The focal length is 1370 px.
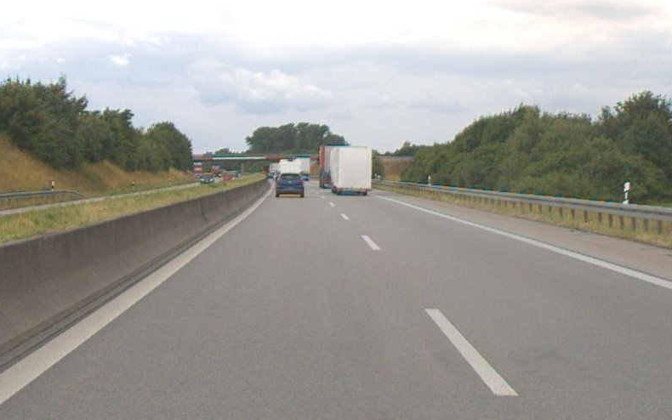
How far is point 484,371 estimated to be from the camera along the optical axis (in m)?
10.7

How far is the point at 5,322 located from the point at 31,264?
5.92ft

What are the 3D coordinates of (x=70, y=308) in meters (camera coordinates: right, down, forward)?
(-2.81, 0.99, 14.55)

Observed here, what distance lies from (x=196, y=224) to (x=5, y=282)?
2042cm

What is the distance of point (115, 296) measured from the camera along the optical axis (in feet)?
54.8

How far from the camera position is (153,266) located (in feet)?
72.3

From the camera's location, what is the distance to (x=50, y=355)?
37.7 feet

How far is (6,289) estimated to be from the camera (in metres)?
12.4

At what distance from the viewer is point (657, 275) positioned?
2038 centimetres

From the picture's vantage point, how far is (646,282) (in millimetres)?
19414

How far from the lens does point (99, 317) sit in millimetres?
14424

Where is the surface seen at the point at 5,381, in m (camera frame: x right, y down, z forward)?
(-2.40, 1.18, 10.00)

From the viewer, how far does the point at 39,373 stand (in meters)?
10.4

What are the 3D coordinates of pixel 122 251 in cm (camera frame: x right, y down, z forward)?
(-310, 57, 1991)
